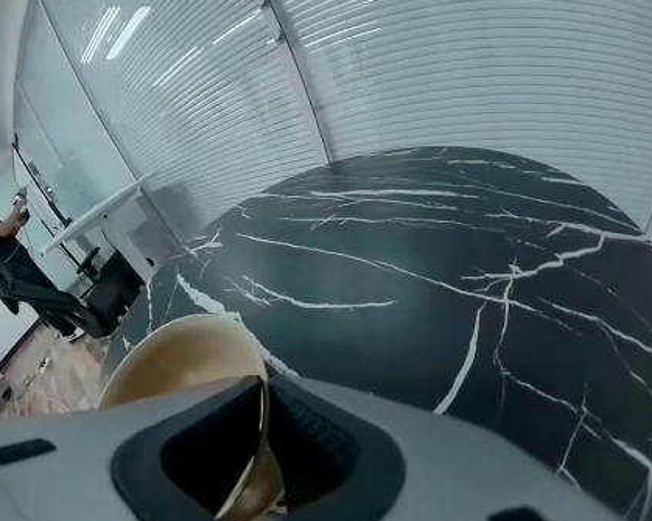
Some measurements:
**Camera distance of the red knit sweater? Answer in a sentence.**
No red knit sweater in view, so I can't say.

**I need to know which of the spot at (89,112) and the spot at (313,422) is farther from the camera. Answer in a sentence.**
Of the spot at (89,112) and the spot at (313,422), the camera is farther from the spot at (89,112).

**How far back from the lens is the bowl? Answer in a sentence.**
Judging by eye, the bowl is 121 mm from the camera.

